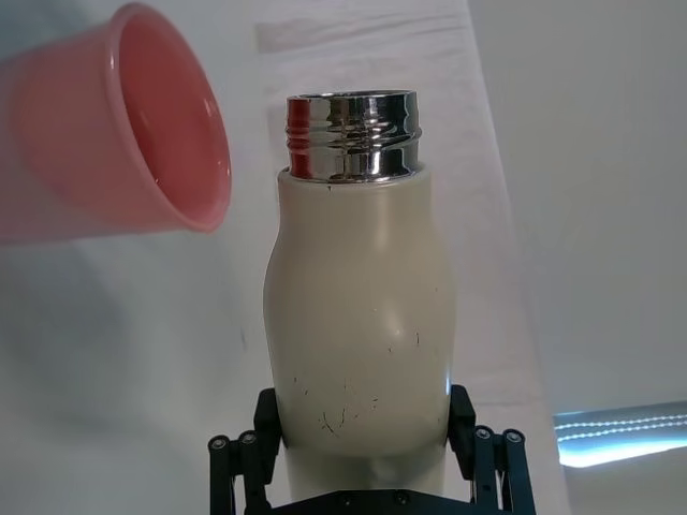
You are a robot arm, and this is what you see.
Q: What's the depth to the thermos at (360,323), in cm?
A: About 12.4 cm
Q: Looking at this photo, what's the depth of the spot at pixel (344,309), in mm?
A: About 123 mm
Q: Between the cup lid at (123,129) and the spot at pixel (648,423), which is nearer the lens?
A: The cup lid at (123,129)
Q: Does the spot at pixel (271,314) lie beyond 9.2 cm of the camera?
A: Yes
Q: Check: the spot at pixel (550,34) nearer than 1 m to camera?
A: Yes
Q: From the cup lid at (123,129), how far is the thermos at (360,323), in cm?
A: About 7.9 cm
